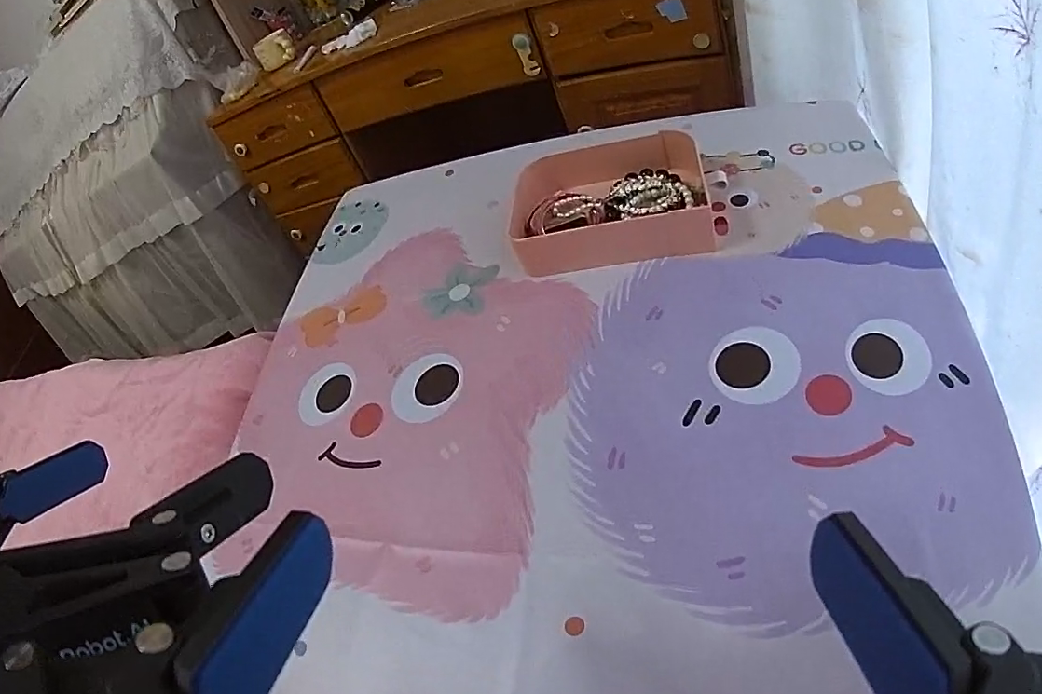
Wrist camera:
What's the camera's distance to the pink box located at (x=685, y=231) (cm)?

Roughly 46.1 cm

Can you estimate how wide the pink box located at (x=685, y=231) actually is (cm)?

Roughly 18.4 cm

